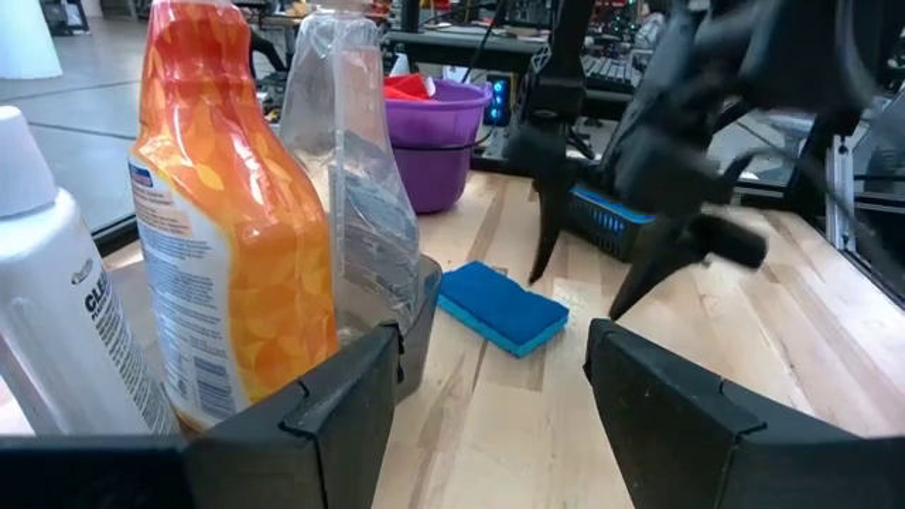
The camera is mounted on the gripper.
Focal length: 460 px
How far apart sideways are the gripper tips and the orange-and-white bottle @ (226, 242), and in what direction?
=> Left by 0.105m.
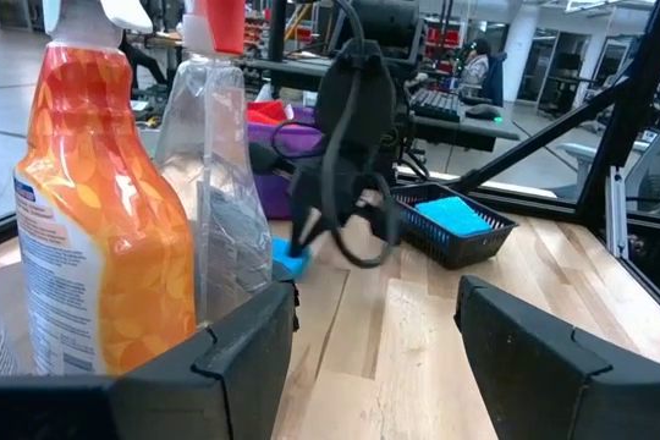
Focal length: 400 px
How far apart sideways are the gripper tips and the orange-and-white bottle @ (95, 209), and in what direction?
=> Left by 0.129m.
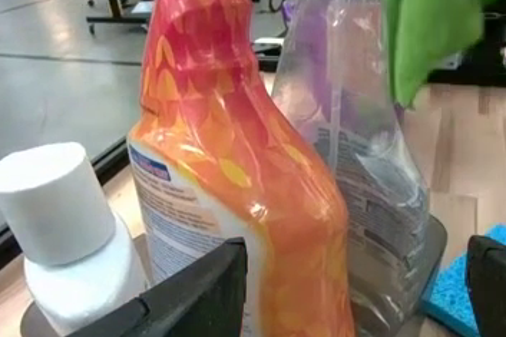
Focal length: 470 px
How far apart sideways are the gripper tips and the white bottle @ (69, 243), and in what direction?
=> Left by 0.082m.
